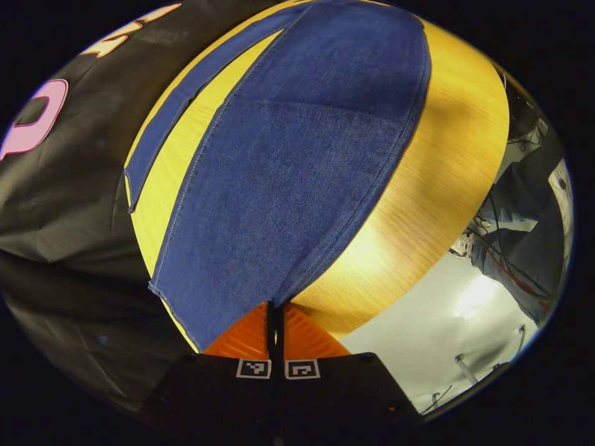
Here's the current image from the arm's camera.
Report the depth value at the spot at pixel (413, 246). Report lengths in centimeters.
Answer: It's 10.4 cm away.
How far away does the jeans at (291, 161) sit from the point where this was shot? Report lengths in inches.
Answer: Looks like 5.8 in.
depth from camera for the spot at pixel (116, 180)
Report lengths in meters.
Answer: 0.461 m, roughly.
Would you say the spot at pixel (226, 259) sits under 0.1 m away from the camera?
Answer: No.
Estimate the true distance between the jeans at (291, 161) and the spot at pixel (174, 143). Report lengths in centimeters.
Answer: Roughly 25.6 cm in a straight line.
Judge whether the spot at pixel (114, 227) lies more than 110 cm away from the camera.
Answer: No.
